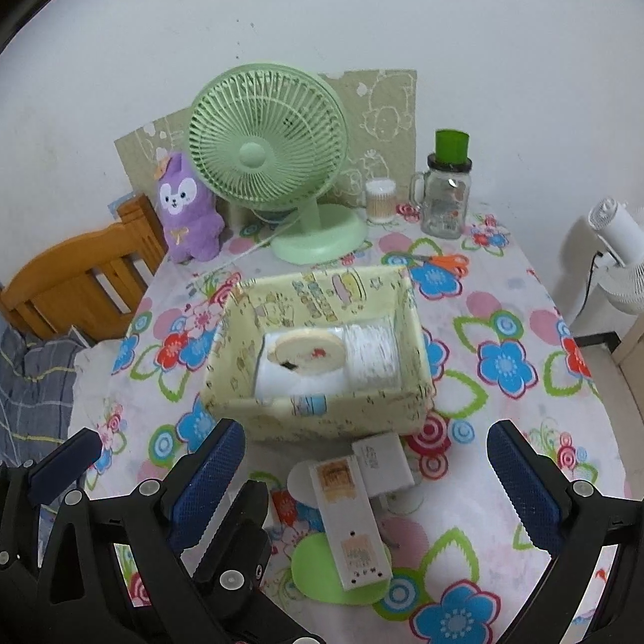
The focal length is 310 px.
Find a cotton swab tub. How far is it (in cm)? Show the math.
Position in the image: (380, 200)
Edges: (365, 200), (396, 200)
Apparent size = 396 - 365 = 31 px
Real size ≈ 5.4 cm
Depth = focal length × real size / apparent size = 310 × 5.4 / 31 = 54.0 cm
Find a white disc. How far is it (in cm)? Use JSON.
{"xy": [301, 484], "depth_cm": 26.5}
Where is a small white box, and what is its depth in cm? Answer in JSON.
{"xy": [383, 462], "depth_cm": 26.6}
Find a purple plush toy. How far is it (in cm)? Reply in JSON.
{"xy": [186, 210], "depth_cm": 44.3}
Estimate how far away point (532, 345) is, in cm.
35.9
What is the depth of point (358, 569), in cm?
20.1
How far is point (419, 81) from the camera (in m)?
0.391
